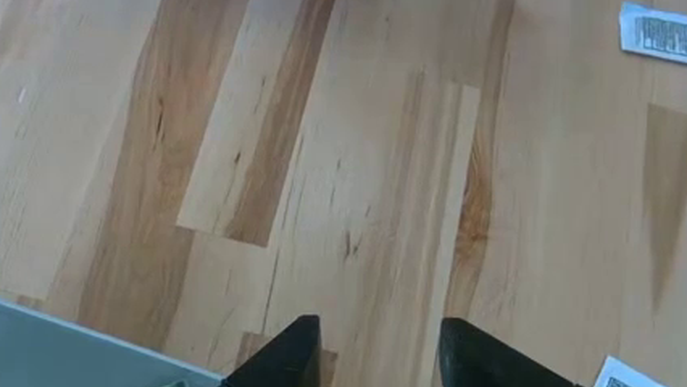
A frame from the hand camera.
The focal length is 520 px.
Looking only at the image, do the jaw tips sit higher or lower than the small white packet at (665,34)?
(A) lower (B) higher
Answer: A
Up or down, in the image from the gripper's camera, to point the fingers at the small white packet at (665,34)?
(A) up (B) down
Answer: A
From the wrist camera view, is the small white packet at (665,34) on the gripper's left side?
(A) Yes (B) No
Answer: B
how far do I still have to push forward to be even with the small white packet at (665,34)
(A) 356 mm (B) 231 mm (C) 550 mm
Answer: B
